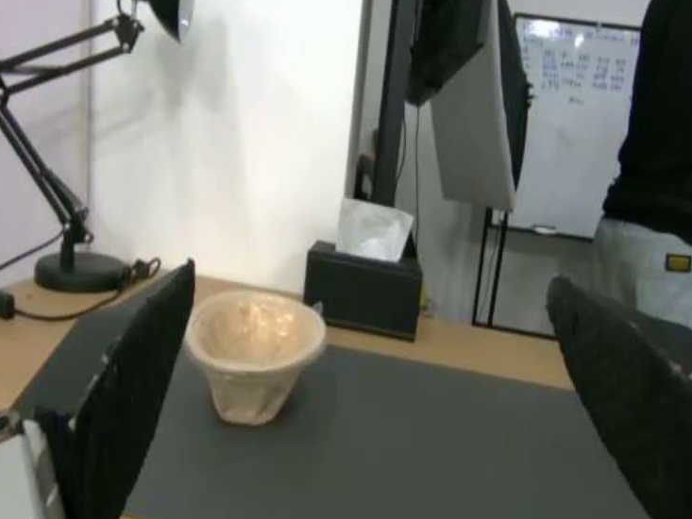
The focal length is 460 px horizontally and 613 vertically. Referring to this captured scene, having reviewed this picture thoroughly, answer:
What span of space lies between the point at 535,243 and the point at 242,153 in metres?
2.389

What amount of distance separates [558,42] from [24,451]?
3.000 meters

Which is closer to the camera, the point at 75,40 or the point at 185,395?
the point at 185,395

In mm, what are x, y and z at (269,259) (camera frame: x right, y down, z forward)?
(-159, 0, 937)

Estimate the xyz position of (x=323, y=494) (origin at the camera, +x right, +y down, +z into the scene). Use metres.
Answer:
(-0.020, 0.152, 0.385)

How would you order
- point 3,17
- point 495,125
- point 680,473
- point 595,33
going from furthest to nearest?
point 595,33, point 495,125, point 3,17, point 680,473

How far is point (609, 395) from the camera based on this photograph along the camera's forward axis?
103 mm

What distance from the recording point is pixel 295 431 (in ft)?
1.525

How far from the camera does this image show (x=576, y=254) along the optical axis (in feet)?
9.337

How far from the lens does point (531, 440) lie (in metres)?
0.526

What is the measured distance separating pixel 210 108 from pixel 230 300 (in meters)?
0.461

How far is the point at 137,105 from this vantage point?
0.919 m

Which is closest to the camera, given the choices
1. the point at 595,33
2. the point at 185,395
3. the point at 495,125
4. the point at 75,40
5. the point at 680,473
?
the point at 680,473

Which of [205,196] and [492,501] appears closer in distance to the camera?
[492,501]

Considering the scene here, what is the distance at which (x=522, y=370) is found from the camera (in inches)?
29.02

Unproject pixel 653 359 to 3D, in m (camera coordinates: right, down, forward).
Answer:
(0.061, 0.015, 0.091)

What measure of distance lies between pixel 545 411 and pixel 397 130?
0.579 m

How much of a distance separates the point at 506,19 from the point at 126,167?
1.435m

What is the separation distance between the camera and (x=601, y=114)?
8.705 feet

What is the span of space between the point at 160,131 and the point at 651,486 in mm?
967

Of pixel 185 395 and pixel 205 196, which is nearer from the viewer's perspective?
pixel 185 395

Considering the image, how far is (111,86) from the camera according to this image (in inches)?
36.16

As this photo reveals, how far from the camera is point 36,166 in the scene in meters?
0.748
